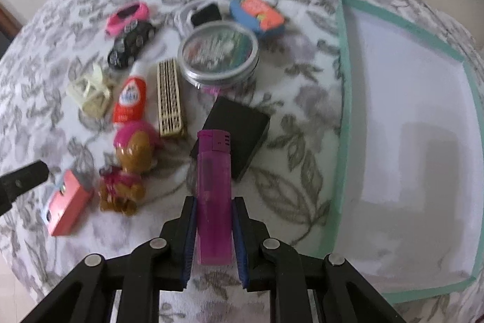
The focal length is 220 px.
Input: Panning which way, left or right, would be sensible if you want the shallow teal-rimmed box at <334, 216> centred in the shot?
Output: right
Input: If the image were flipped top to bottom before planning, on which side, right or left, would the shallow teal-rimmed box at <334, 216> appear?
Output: right
